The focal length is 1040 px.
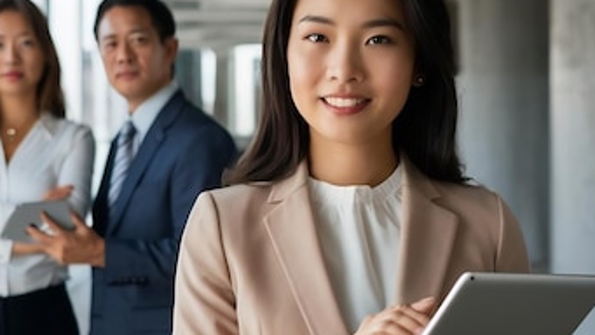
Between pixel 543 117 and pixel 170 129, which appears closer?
pixel 170 129

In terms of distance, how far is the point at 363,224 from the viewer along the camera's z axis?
5.22 feet

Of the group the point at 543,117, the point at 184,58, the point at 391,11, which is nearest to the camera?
the point at 391,11

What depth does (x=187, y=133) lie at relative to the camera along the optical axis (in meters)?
2.85

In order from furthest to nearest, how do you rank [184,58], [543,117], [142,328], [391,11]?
[184,58] → [543,117] → [142,328] → [391,11]

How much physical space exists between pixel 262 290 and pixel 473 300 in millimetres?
393

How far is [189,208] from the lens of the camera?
2778 millimetres

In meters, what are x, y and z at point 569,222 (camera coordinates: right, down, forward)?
(1.73, 0.35, 6.85)

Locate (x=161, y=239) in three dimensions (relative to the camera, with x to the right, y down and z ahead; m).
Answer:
(-0.37, 0.20, 2.82)

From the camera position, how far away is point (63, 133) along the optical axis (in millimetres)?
3175

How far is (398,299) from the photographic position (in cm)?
149

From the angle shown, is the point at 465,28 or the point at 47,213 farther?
the point at 465,28

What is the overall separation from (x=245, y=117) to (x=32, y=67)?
23.1m

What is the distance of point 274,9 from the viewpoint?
1547mm

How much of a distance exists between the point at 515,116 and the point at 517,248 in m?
10.8

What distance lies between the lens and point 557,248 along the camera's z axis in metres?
7.07

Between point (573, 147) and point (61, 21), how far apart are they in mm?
8283

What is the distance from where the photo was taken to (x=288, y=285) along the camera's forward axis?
1.48m

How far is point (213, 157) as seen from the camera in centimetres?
281

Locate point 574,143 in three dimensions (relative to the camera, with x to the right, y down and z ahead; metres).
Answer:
(1.73, -0.15, 6.75)

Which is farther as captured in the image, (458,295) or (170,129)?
(170,129)

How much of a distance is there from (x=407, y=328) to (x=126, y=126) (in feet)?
6.29

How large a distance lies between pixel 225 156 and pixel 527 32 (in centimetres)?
1001
